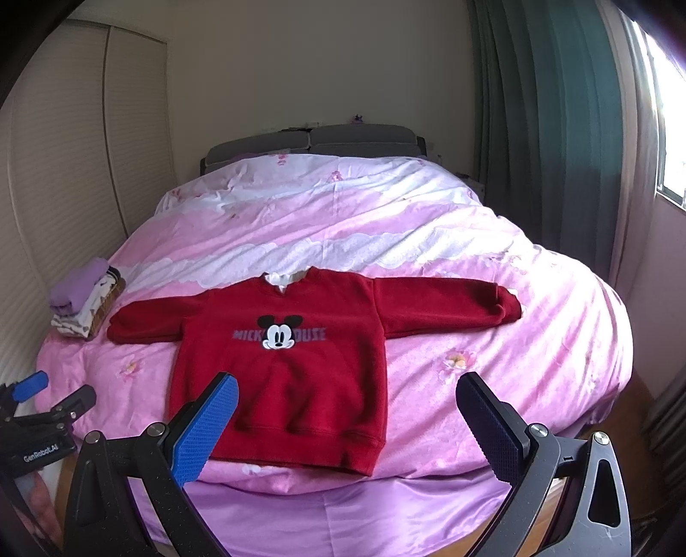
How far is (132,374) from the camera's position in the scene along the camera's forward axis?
14.21 inches

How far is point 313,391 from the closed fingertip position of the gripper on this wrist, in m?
0.247

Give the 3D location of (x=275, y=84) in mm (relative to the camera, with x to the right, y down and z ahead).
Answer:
(-616, -1822, 1695)

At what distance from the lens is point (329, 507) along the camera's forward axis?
0.830 ft

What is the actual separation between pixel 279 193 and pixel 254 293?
0.482 meters

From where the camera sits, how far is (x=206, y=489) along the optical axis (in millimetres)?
267

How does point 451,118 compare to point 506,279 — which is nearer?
point 506,279

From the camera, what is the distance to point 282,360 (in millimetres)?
402

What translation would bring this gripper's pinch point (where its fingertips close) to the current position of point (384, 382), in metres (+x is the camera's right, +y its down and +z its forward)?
(0.052, 0.088, 0.228)

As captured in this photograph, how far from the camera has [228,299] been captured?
52.3cm

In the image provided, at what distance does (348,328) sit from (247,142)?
6.649 feet

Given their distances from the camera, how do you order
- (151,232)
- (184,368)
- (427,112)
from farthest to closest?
(427,112) → (151,232) → (184,368)

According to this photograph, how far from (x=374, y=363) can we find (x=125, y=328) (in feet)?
1.815

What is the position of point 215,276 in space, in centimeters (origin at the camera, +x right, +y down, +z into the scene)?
(-32.6, -4.6, 59.9)

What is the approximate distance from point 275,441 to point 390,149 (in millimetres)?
2086

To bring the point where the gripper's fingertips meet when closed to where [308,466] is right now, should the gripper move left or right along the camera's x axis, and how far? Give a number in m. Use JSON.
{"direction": "left", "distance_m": 0.051}

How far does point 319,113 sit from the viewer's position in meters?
1.890

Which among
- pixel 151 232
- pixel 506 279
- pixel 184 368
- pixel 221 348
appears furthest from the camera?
pixel 151 232

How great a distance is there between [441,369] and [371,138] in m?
2.011

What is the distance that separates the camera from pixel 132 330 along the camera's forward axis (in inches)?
17.49

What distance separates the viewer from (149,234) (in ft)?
2.610

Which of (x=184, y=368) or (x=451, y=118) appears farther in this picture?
(x=451, y=118)

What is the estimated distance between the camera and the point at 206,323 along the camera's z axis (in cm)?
45.5

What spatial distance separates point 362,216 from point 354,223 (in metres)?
0.036

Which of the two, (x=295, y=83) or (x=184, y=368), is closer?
(x=184, y=368)

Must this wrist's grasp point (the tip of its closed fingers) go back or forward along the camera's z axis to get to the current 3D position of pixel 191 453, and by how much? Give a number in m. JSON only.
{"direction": "back", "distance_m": 0.064}

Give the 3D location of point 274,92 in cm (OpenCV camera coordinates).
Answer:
(-62.8, -175.3, 173.9)
